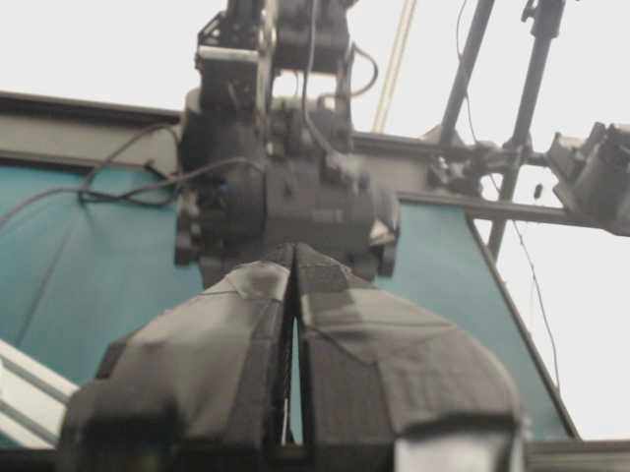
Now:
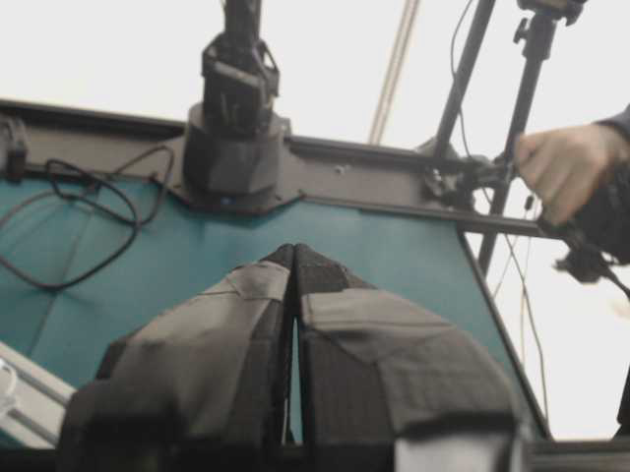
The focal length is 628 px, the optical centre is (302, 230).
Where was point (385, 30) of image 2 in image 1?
[386, 20]
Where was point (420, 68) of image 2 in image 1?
[422, 58]
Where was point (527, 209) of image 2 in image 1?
[536, 197]
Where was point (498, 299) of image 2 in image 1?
[510, 284]
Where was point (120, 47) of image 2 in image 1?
[115, 40]
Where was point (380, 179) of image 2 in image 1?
[384, 166]
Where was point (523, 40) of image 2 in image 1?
[531, 18]
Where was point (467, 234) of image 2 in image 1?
[475, 221]
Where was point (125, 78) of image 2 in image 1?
[120, 72]
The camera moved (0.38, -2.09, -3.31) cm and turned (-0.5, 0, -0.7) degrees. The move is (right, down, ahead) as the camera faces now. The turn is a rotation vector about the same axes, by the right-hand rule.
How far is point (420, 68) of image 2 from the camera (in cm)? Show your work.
Match in image 1: (422, 58)
Lens distortion: small
With the camera's turn undone = (422, 58) rotated by (0.5, 0, 0.7) degrees = (424, 54)
Parallax in y = 54 − 68 = -14 px
Pixels from centre = 54 − 230 = -176 px
Depth = (focal length × move down − pixels from centre × move ahead) / parallax = (628 × (-2.09) − (-176) × (-3.31)) / (-14) = (-1312.52 − 582.56) / (-14) = -1895.08 / (-14) = 135.4 cm
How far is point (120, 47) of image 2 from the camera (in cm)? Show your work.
Match in image 1: (115, 40)
Lens distortion: small
With the camera's turn undone = (115, 40) rotated by (0.5, 0, 0.7) degrees = (117, 32)
Parallax in y = 32 − 47 = -15 px
Pixels from centre = 32 − 230 = -198 px
Depth = (focal length × move down − pixels from centre × move ahead) / parallax = (628 × (-2.09) − (-198) × (-3.31)) / (-15) = (-1312.52 − 655.38) / (-15) = -1967.9 / (-15) = 131.2 cm
